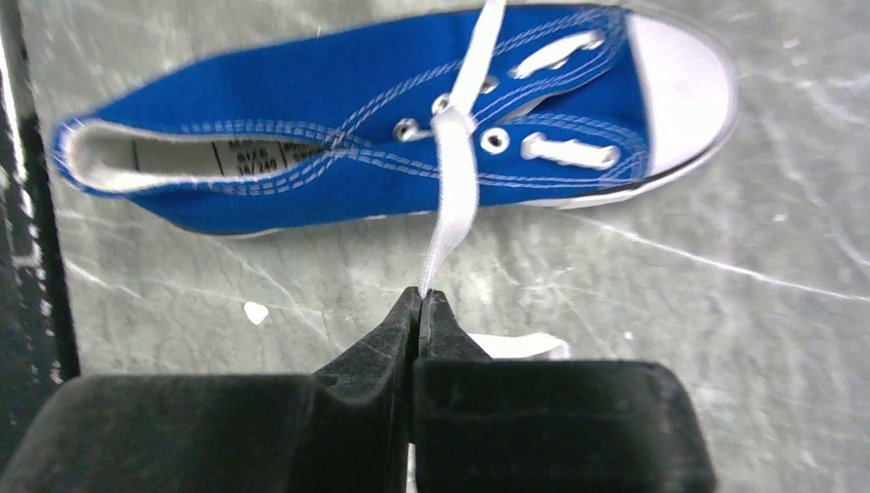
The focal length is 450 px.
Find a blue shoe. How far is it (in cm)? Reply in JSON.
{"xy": [282, 138], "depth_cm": 15.6}
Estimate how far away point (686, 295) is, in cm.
23.3
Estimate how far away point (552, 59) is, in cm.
17.2
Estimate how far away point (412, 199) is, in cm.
15.6
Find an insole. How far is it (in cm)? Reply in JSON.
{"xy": [225, 158], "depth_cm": 16.5}
